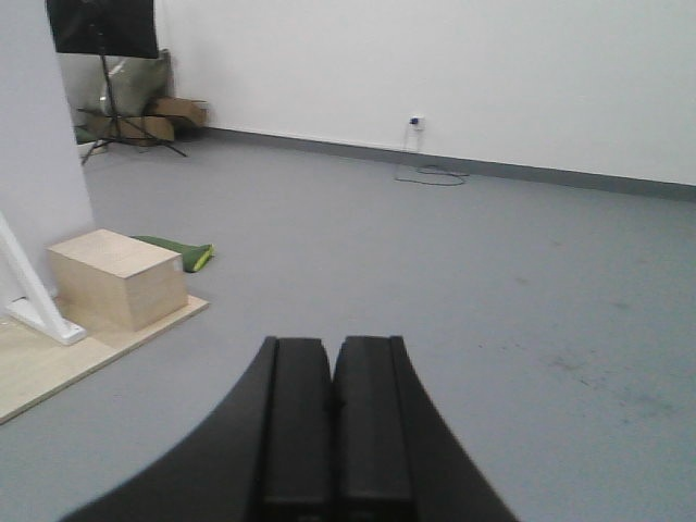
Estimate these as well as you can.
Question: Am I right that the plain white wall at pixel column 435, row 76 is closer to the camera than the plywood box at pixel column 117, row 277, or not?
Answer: No

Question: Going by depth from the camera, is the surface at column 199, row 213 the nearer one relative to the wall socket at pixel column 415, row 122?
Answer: Yes

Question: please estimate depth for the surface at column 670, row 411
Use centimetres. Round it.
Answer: 138cm

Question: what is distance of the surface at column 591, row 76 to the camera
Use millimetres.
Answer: 2829mm

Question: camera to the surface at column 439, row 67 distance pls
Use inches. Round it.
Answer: 129in

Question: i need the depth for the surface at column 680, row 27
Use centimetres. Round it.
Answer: 255cm

